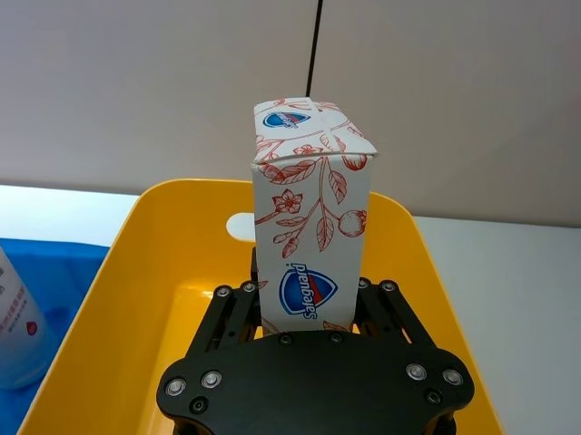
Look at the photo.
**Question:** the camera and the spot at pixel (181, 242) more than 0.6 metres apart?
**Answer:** No

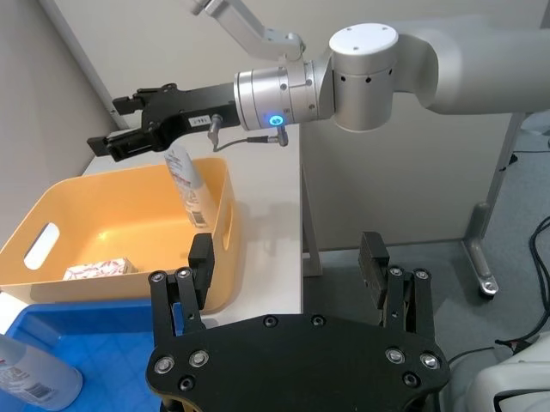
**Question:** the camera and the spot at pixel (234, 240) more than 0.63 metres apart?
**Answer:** No

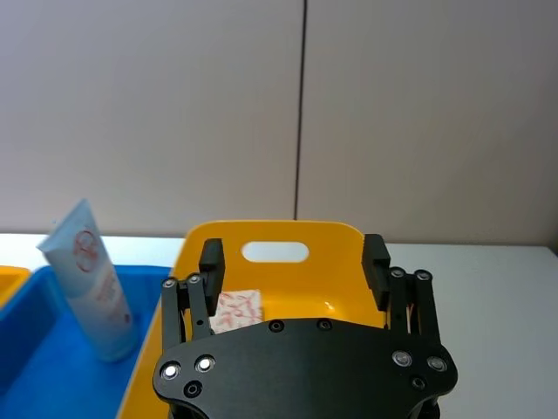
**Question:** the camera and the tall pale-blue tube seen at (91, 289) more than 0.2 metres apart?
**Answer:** Yes

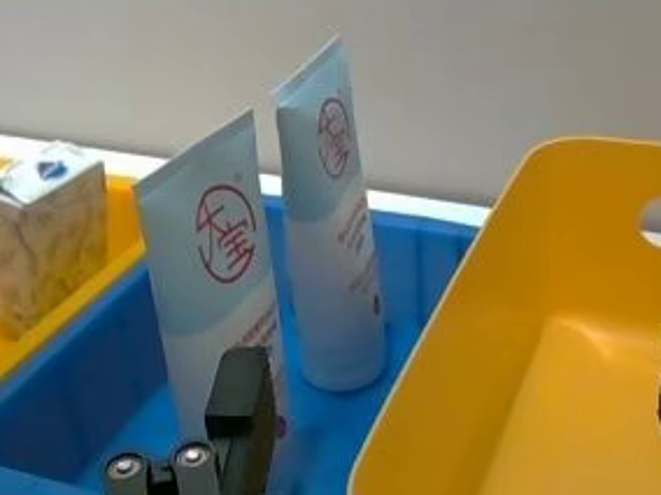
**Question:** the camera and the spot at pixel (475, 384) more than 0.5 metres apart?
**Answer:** No

